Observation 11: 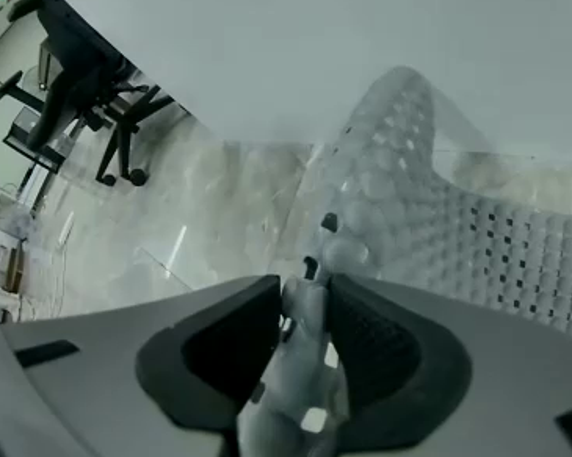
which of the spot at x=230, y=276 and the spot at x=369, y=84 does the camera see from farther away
the spot at x=230, y=276

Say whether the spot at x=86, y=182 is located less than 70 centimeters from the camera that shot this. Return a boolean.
false

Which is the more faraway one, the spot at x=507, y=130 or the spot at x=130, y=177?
the spot at x=130, y=177

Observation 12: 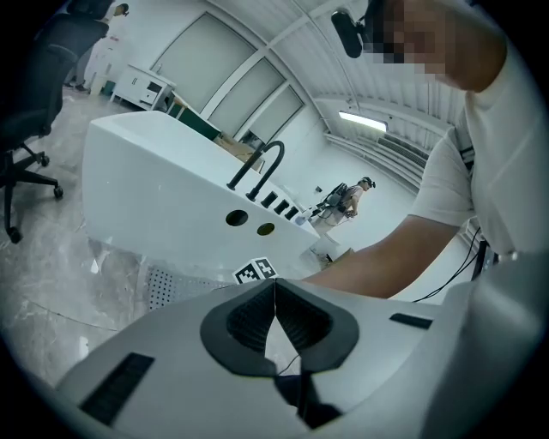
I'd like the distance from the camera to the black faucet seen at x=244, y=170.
around 48.8 centimeters

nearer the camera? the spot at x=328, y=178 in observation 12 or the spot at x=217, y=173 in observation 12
the spot at x=217, y=173 in observation 12

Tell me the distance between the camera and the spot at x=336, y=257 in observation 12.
around 272.6 centimeters

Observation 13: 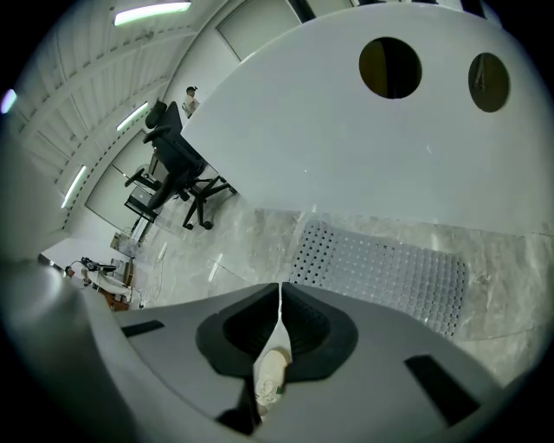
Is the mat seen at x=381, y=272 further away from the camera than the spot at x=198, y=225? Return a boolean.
false

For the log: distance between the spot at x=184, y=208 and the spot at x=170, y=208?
around 107.6 centimeters

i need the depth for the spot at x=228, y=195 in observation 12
around 50.6 centimeters

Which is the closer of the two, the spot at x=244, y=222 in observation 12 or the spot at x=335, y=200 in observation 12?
the spot at x=244, y=222 in observation 12

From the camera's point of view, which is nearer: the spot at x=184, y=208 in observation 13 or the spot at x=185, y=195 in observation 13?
the spot at x=185, y=195 in observation 13

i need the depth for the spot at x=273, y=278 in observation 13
around 52.7 centimeters

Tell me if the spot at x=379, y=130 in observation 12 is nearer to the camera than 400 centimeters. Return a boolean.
true

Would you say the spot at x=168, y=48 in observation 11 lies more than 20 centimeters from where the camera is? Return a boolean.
true

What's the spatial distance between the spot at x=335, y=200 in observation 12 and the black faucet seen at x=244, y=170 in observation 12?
around 176.6 centimeters

